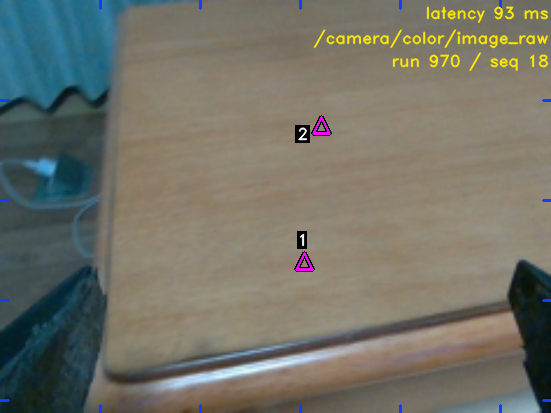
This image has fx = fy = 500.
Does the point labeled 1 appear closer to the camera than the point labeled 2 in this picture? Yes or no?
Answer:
yes
